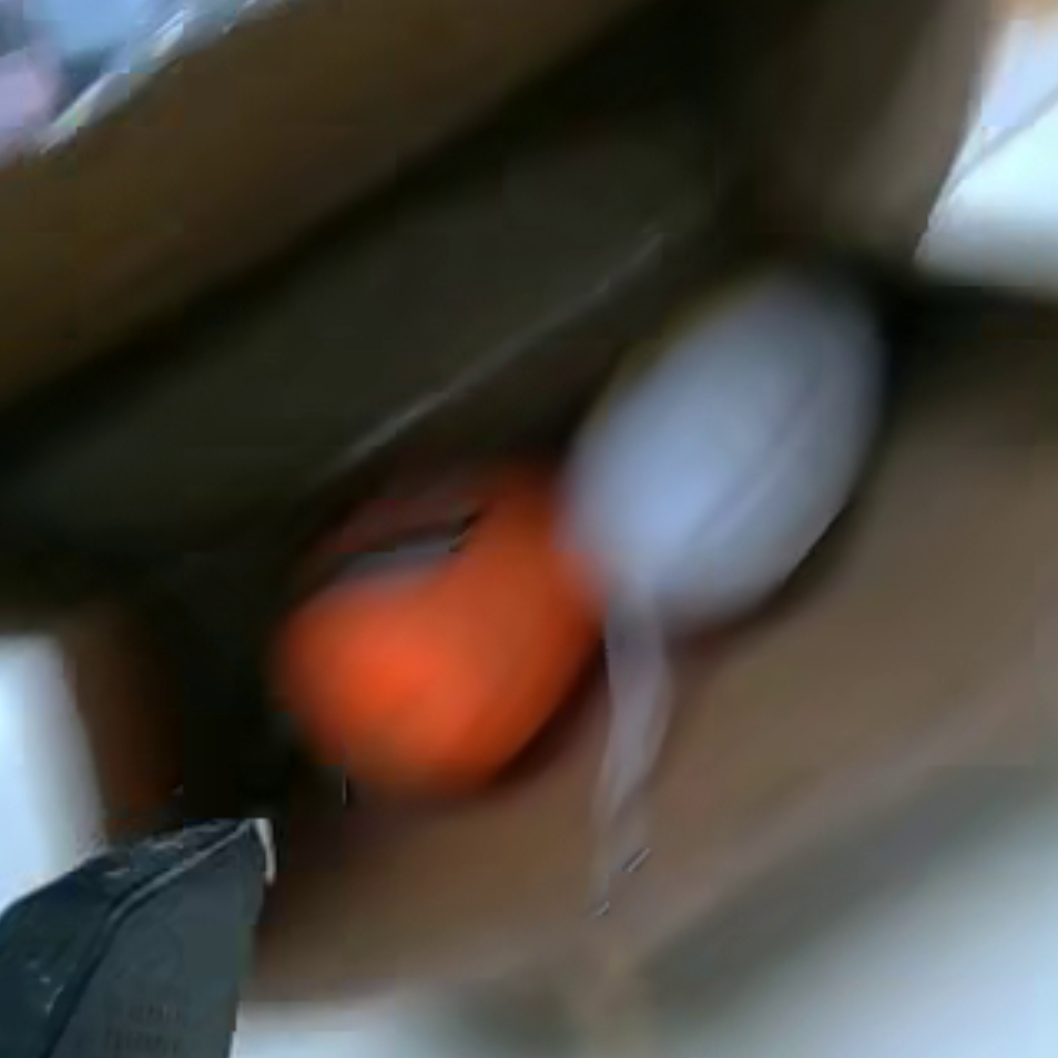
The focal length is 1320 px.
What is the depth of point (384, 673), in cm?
22.2
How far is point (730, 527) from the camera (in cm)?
21.9
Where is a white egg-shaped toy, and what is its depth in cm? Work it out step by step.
Position in the image: (716, 460)
Edges: (641, 357), (820, 536)
Size in pixels = √((820 - 641)² + (536 - 357)²) = 253 px
Real size ≈ 4.5 cm
Depth = focal length · real size / size in pixels = 1320 · 4.5 / 253 = 23.5 cm
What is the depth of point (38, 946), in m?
0.073
